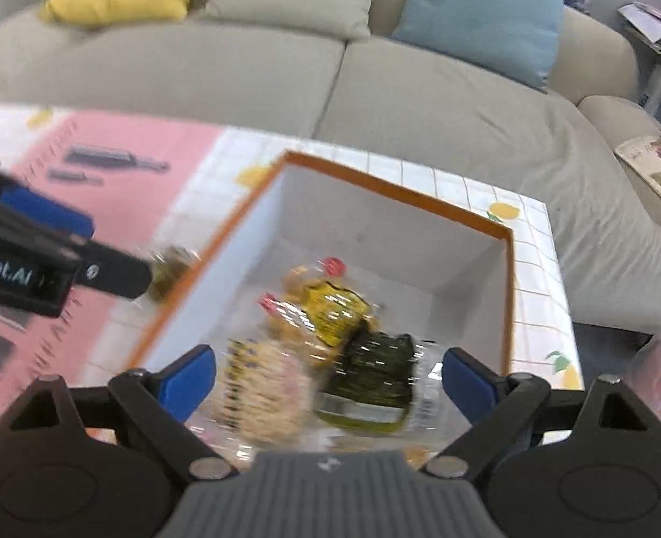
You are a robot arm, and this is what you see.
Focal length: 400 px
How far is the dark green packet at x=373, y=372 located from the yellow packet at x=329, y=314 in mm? 64 millimeters
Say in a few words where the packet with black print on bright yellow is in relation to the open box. Inside the open box.
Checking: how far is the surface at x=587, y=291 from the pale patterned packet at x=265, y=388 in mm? 687 millimeters
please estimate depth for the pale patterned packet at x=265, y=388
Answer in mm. 287 millimeters
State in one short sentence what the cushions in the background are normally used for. They are normally used to make sitting or leaning back more comfortable.
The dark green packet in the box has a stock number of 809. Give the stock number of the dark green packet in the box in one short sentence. The dark green packet's stock number is 809.
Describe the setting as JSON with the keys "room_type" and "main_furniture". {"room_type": "living room", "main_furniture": "sofa"}
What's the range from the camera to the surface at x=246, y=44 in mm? 769 millimeters
